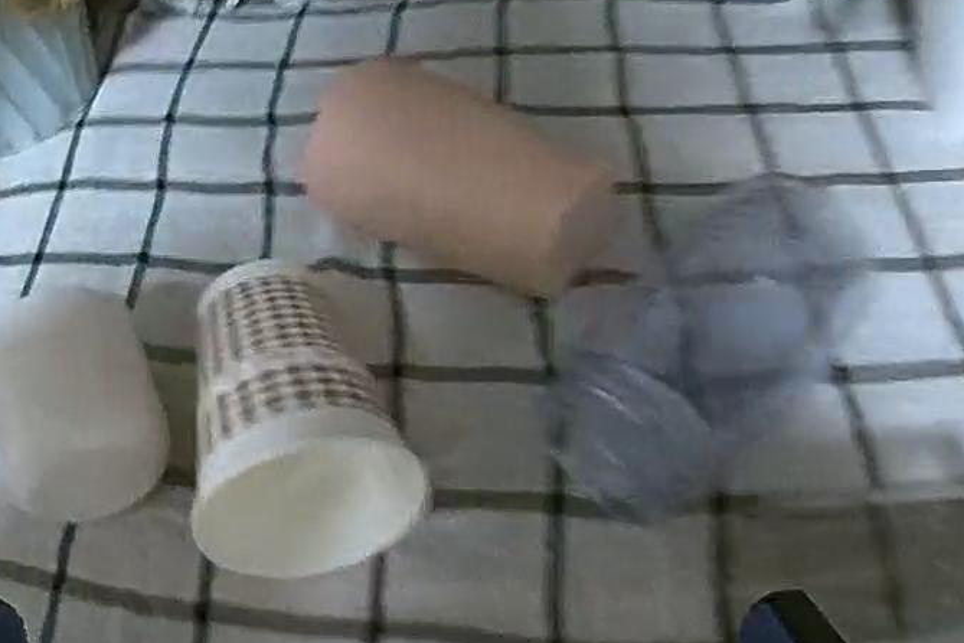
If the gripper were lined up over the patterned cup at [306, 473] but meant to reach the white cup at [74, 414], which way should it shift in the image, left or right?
left
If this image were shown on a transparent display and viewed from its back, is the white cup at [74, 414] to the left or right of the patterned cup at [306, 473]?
right
